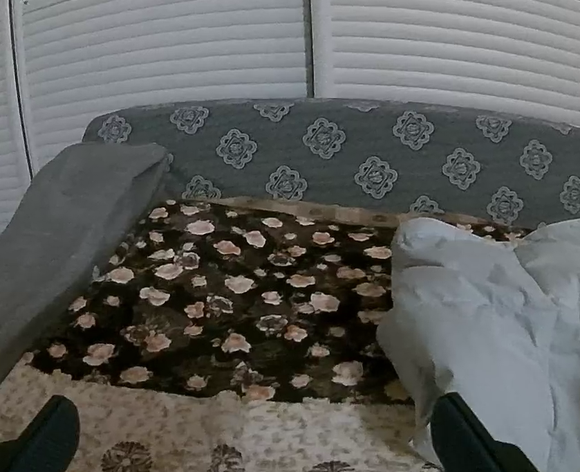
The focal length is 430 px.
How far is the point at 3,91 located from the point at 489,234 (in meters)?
1.375

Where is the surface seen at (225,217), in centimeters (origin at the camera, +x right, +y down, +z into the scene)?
(-11.2, -3.3, 74.8)

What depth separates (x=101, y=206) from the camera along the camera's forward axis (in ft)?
2.096

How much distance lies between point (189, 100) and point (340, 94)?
1.285ft

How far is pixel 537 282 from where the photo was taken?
0.358m

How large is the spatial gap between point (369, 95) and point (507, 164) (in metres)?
0.381

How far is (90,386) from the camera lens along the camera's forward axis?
0.416 meters

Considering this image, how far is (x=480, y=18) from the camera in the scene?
2.932 feet

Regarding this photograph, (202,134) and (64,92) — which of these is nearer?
(202,134)

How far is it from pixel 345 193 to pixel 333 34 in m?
0.428

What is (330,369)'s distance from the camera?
1.476 ft

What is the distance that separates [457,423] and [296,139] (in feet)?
2.512

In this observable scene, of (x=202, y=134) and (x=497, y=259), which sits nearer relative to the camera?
(x=497, y=259)

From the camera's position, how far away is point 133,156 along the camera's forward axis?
0.753 m

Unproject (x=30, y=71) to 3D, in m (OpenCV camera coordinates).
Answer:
(-0.765, -0.523, 1.052)

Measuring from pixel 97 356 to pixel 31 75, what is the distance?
40.53 inches

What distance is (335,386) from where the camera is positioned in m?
0.424

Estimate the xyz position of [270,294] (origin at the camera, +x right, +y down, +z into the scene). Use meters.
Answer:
(-0.026, 0.080, 0.586)

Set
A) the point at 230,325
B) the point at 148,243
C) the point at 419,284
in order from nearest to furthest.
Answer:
the point at 419,284 < the point at 230,325 < the point at 148,243

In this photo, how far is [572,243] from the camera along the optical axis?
0.409m

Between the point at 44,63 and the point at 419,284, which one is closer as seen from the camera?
the point at 419,284

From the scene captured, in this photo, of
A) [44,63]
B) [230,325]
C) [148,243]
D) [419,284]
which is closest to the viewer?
[419,284]

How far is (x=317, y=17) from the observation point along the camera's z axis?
94.1cm
